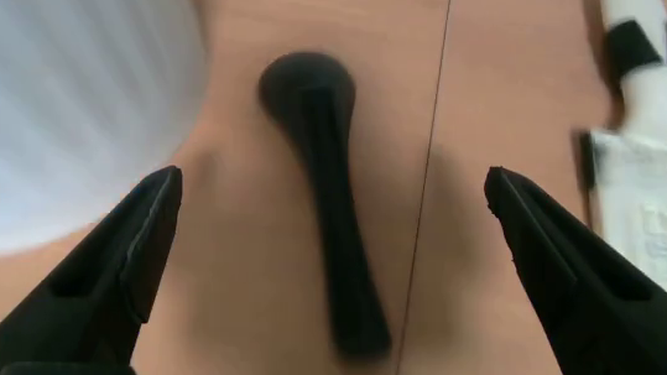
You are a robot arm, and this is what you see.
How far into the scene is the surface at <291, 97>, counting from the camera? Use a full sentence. From the look of it, the surface at <291, 97> is 20.9 cm from the camera.
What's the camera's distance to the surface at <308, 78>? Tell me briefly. The depth of the surface at <308, 78> is 21.2 cm.
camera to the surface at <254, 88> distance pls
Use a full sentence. From the look of it, the surface at <254, 88> is 22.0 cm from the camera.
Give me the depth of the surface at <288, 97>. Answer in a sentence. The camera's distance to the surface at <288, 97> comes out to 20.9 cm.
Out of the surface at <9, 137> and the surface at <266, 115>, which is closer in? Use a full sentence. The nearer to the camera, of the surface at <9, 137> and the surface at <266, 115>, is the surface at <9, 137>.
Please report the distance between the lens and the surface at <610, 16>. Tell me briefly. The surface at <610, 16> sits 24.9 cm from the camera.
